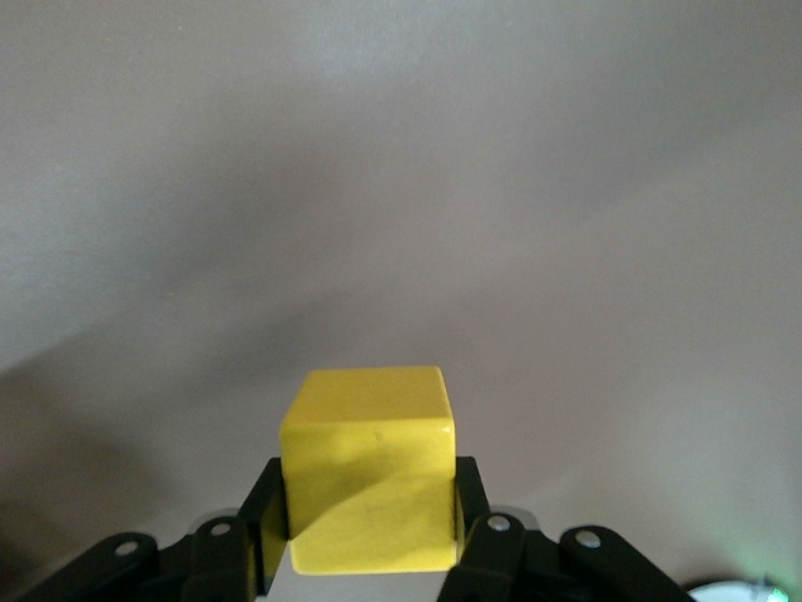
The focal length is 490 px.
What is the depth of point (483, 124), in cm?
31.0
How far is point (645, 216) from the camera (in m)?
0.349
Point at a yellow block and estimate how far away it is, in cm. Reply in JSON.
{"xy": [369, 448], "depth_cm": 13.6}
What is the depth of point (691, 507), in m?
0.493
